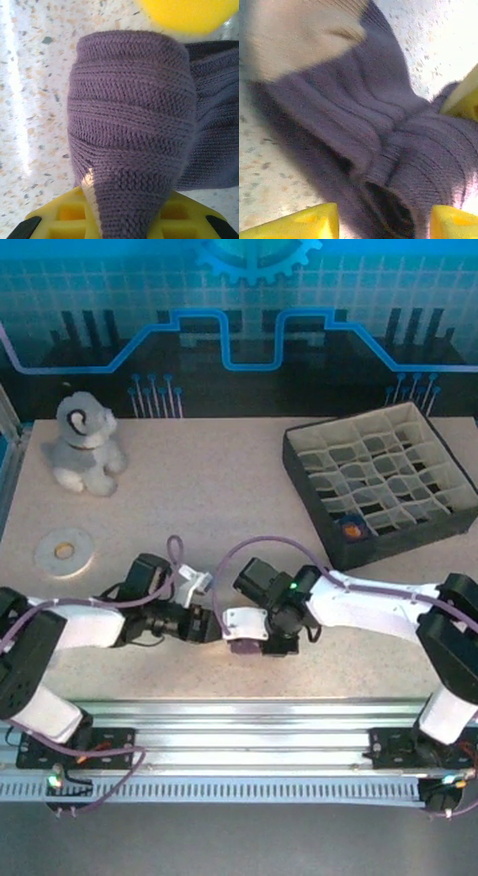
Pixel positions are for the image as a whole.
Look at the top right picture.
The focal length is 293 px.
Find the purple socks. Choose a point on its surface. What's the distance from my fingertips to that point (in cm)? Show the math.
Where the fingertips would meet: at (383, 220), depth ≈ 9.3 cm
Purple socks: at (365, 129), depth ≈ 11.5 cm
Forward = object depth - fingertip depth = 11.5 - 9.3 = 2.2 cm
Right of the fingertips ≈ -0.7 cm
Down from the fingertips ≈ -2.8 cm
Distance = sqrt(forward^2 + right^2 + down^2) = sqrt(2.2^2 + (-0.7)^2 + (-2.8)^2) = 3.6 cm
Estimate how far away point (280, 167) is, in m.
0.108
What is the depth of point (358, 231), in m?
0.124
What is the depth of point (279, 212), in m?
0.106
